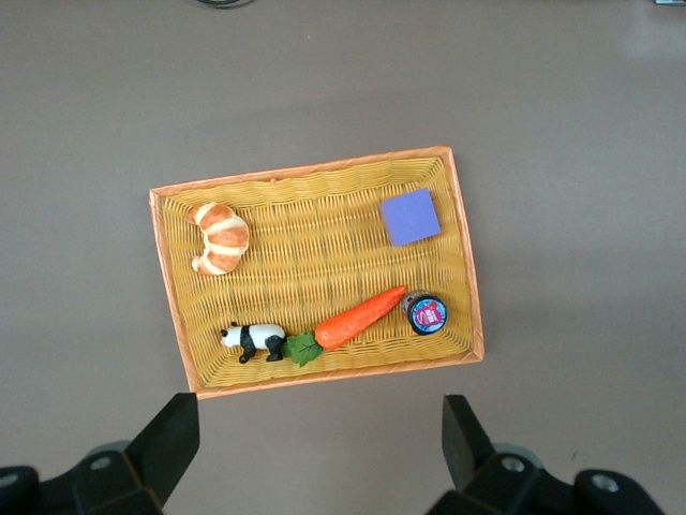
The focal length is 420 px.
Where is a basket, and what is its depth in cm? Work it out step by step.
Position in the image: (319, 256)
Opposite edges: (168, 295), (471, 251)
Size in the image = sqrt((471 - 168)**2 + (295 - 251)**2) = 306 px
True size ~ 39.8 cm
Depth = focal length * true size / size in the image = 420 * 39.8 / 306 = 54.6 cm
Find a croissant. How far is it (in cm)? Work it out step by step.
Position in the image: (225, 230)
Opposite edges: (215, 203), (223, 273)
Size in the image = sqrt((223 - 215)**2 + (273 - 203)**2) = 70 px
True size ~ 9.5 cm
Depth = focal length * true size / size in the image = 420 * 9.5 / 70 = 57.0 cm
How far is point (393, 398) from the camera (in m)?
0.610
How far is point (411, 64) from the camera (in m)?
0.582
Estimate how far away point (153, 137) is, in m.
0.593
